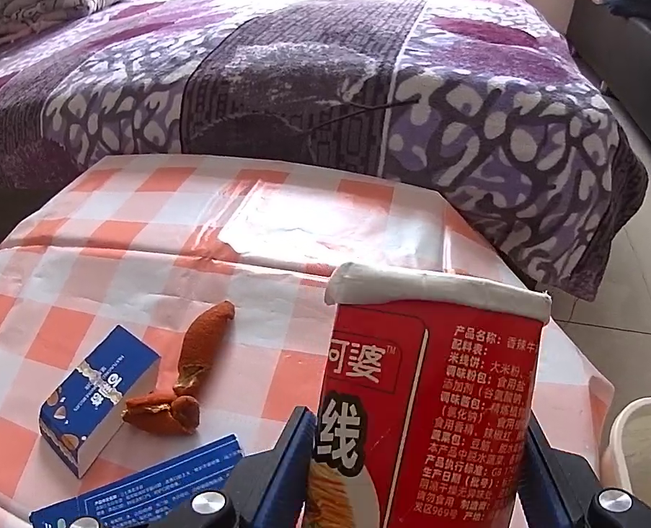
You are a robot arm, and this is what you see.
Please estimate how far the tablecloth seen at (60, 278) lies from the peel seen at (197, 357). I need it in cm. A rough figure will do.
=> 19 cm
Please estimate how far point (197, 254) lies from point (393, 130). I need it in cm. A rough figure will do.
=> 25 cm
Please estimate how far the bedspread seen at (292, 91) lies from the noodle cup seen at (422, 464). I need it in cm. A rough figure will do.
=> 48 cm
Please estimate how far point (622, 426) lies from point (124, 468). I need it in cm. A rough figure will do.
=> 34 cm
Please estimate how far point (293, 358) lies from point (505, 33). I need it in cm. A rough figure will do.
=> 65 cm
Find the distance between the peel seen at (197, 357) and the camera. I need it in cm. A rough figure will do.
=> 29 cm
